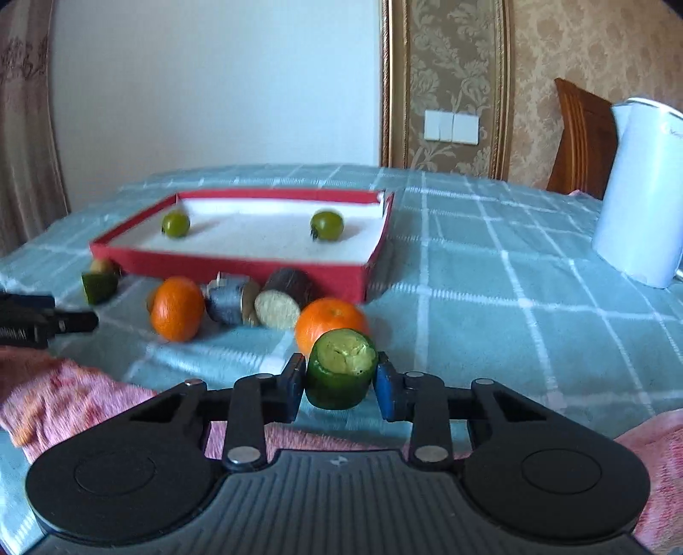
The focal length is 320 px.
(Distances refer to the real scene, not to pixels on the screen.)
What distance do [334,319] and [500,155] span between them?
944 mm

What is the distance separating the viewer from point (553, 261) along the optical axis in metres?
0.30

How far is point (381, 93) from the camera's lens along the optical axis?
75.1cm

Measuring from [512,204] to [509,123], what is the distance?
55.9 centimetres

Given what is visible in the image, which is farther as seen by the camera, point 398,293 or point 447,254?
point 447,254

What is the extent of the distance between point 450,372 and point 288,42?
0.97 m

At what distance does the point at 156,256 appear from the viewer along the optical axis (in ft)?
0.83

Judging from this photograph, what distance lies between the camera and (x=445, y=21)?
0.64 metres

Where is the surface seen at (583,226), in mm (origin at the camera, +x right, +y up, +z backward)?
(407, 96, -408)

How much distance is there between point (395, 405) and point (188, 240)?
0.33m

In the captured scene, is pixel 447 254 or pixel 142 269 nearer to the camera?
pixel 142 269

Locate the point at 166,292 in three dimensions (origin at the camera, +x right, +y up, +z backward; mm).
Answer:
(-113, -5, -188)

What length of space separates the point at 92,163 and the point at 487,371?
1.32 meters

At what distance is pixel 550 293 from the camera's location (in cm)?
24.8

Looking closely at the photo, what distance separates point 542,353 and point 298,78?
935 mm

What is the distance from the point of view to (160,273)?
0.27 m

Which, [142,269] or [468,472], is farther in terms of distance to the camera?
[142,269]

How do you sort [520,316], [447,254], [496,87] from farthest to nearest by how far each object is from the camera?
[496,87] → [447,254] → [520,316]

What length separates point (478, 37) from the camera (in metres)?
0.66

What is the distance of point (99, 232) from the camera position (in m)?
0.40

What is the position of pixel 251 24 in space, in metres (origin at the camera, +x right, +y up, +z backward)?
(-0.262, 0.780, -0.692)

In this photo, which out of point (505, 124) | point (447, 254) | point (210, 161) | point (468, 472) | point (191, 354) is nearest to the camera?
point (468, 472)

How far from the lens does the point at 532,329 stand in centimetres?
20.8
